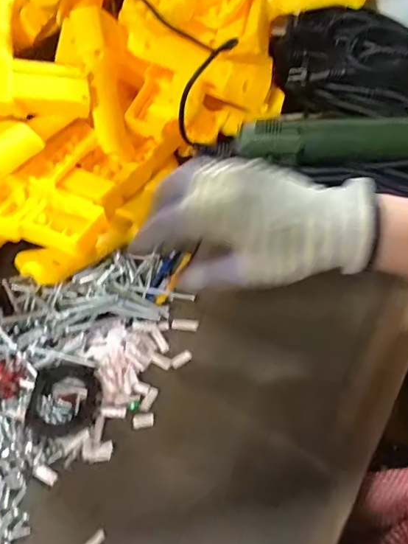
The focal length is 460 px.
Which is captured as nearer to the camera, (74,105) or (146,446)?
(146,446)

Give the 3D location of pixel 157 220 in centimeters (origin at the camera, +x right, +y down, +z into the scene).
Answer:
(-3.1, -3.5, 31.8)

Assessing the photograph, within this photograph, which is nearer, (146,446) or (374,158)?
(146,446)

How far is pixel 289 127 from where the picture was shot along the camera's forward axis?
0.458 m

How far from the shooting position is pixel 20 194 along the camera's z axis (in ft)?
1.465

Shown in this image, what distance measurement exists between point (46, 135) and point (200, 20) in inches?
7.55

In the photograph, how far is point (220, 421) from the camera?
348 mm

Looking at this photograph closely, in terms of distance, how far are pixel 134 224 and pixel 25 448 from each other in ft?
0.692

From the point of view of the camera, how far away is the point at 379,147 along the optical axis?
44.4 cm

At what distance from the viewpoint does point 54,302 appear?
41.5 cm

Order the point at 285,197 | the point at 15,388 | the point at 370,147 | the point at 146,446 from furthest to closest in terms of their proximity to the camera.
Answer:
the point at 370,147 → the point at 15,388 → the point at 146,446 → the point at 285,197

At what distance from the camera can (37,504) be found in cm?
32.7

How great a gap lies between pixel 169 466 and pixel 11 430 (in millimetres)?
127

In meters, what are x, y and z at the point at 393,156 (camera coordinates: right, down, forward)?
(0.182, -0.111, 0.443)

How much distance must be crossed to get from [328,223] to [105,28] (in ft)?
1.046

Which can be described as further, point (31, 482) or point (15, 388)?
point (15, 388)

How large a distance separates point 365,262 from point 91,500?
24.9cm

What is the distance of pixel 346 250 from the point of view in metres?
0.304

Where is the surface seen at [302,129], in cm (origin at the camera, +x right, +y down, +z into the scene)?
(9.7, -14.0, 45.5)

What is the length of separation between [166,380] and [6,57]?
331 mm

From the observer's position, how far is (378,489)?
0.427 metres

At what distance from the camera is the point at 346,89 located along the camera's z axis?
0.496m

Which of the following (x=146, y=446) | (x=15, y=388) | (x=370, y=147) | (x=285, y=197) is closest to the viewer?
(x=285, y=197)
